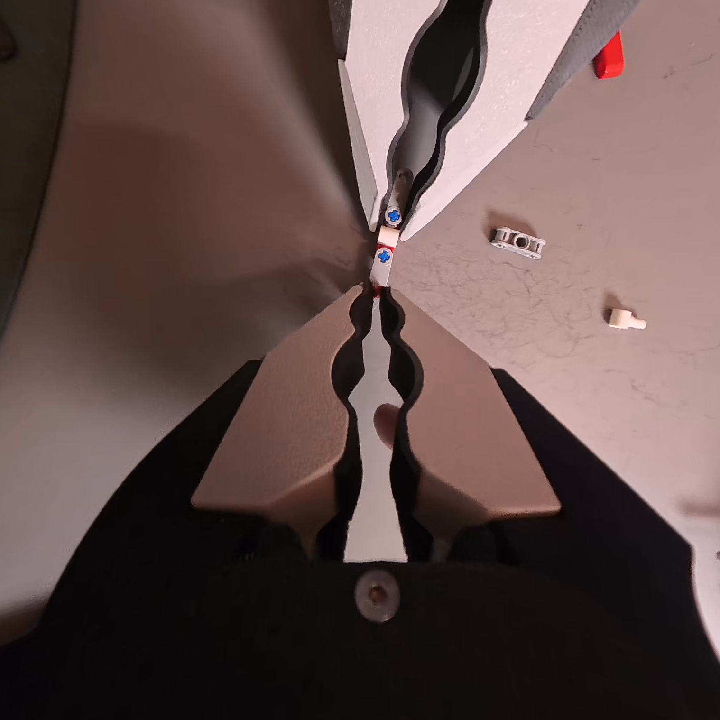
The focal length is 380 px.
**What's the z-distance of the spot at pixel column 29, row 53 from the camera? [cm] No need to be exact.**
14 cm

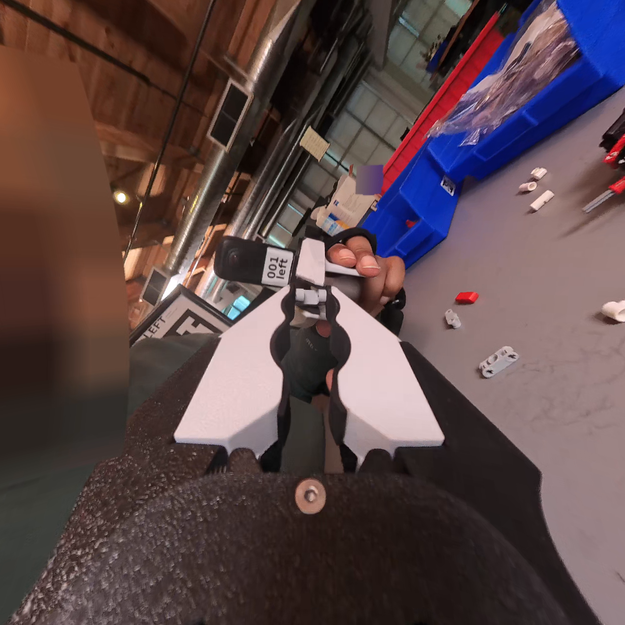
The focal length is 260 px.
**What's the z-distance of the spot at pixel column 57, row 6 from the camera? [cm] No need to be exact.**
190 cm

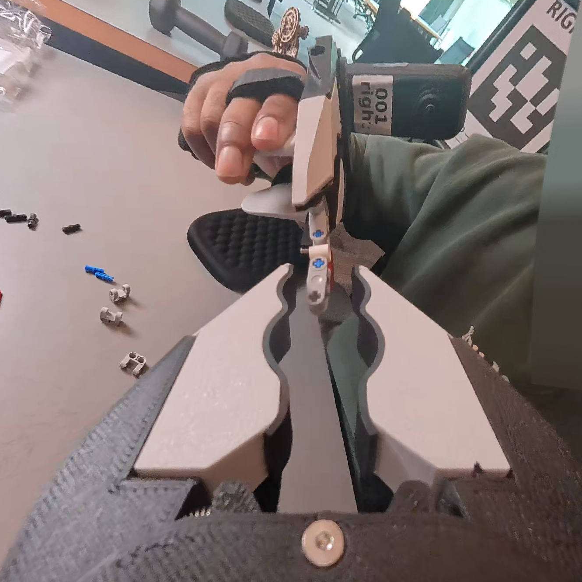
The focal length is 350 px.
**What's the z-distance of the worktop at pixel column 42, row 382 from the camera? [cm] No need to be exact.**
29 cm

